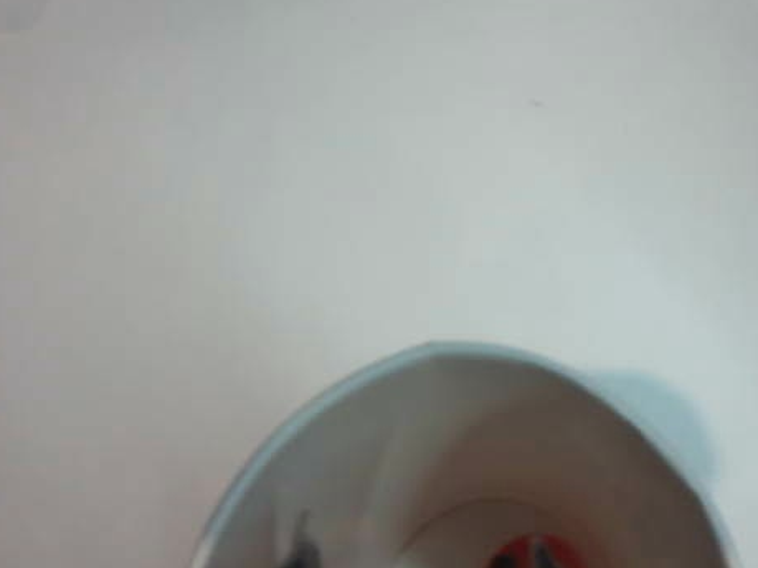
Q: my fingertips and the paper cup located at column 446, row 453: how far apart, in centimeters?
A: Looks like 4.5 cm.
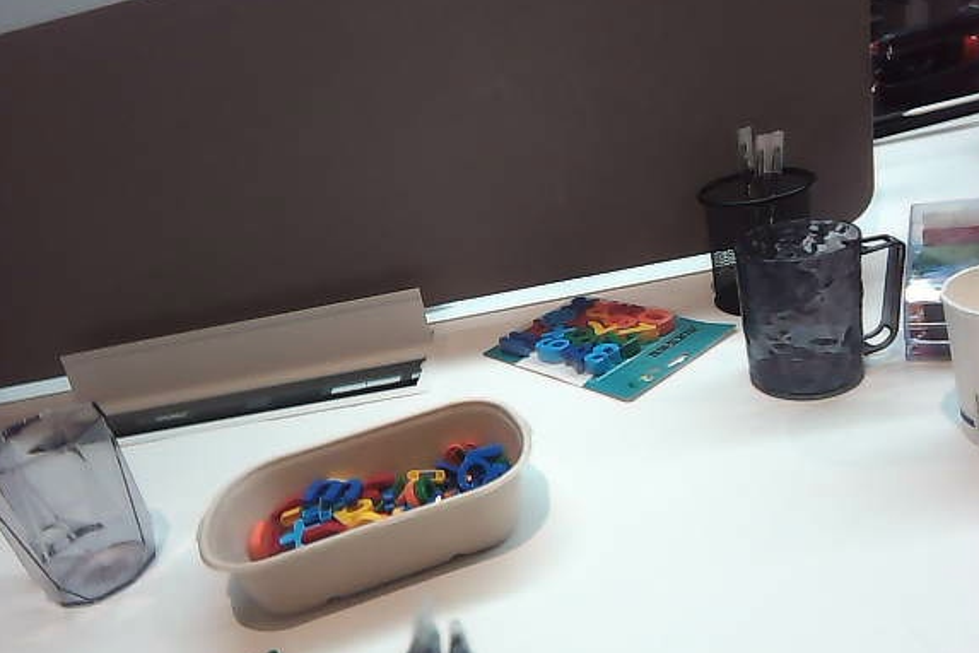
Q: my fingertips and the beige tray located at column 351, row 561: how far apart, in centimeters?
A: Looks like 32.7 cm.
